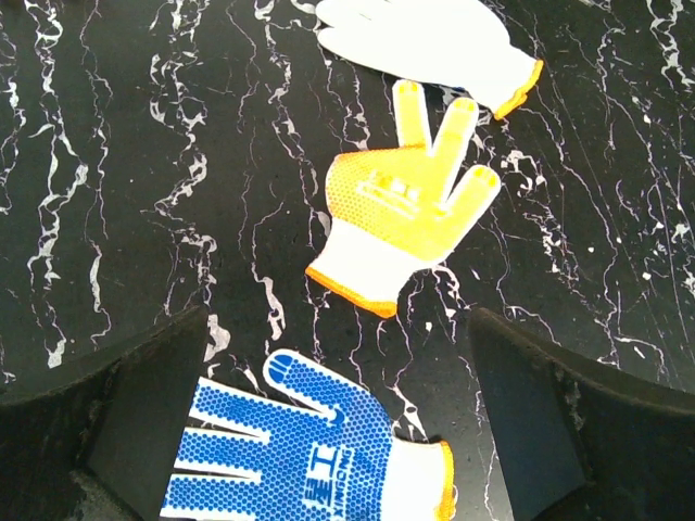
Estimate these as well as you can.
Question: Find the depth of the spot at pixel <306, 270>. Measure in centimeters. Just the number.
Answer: 34.6

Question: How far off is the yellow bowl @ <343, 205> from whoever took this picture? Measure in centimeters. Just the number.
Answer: yellow bowl not found

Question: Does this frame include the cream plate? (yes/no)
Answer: no

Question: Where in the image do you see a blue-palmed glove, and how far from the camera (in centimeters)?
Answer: <304, 445>, 31.4 cm

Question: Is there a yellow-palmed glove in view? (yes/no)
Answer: yes

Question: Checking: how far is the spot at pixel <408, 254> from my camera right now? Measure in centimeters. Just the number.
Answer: 34.4

